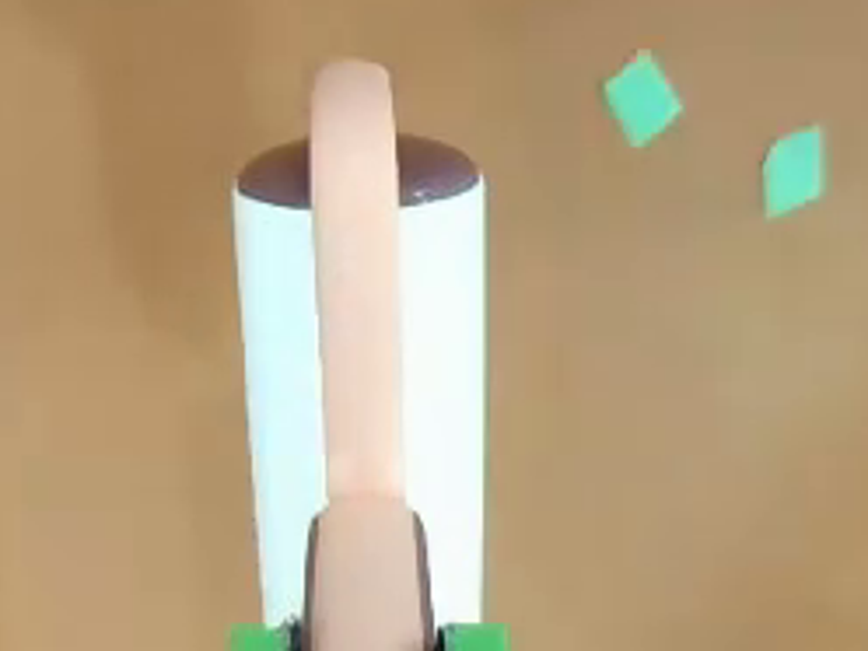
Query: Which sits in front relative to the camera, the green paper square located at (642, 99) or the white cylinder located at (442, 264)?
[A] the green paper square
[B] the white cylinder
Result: [B]
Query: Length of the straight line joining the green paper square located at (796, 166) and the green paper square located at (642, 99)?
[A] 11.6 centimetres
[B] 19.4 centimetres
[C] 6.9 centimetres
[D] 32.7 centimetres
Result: [C]
